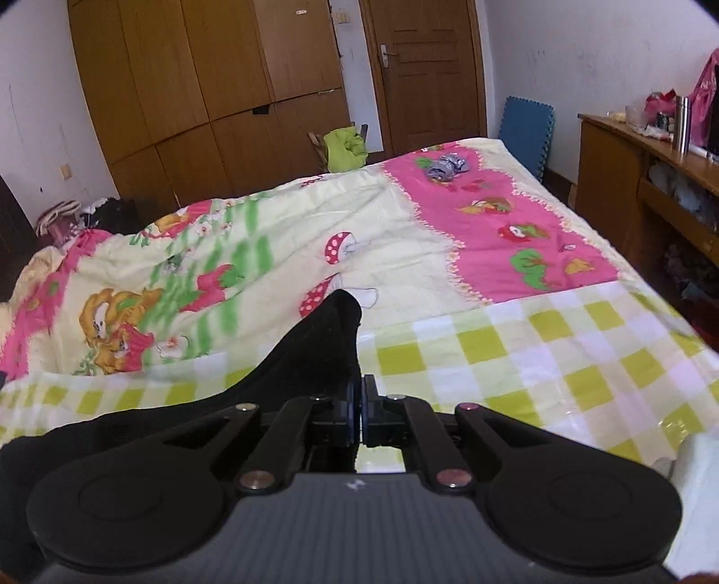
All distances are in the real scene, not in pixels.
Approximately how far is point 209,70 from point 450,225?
1703 mm

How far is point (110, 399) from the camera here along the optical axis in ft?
1.424

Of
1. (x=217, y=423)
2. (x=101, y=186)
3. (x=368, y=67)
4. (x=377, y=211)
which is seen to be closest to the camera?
(x=217, y=423)

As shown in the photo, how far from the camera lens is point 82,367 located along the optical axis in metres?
0.514

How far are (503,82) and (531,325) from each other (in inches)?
91.30

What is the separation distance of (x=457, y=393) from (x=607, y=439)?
185 millimetres

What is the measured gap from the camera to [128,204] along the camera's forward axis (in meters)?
1.359

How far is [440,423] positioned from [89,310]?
836 mm

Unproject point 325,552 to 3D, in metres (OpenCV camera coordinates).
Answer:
(-0.004, 0.035, 0.038)

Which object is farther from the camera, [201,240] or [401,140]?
[401,140]

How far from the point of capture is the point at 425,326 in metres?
0.434

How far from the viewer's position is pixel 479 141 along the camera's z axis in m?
0.947

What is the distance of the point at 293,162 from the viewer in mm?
1817

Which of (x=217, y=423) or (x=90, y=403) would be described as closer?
(x=217, y=423)

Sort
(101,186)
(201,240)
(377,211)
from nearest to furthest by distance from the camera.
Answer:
(377,211), (201,240), (101,186)

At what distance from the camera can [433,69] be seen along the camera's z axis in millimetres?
1899

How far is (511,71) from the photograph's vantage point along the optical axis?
1.683 metres

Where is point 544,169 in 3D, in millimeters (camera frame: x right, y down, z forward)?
(1187, -858, 1739)

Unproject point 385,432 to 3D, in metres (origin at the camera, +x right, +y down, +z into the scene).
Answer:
(0.008, 0.037, 0.091)

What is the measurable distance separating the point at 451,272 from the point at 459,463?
1.539 feet

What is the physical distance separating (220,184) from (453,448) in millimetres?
2103

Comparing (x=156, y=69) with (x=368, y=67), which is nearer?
(x=156, y=69)

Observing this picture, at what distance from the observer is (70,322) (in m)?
0.626
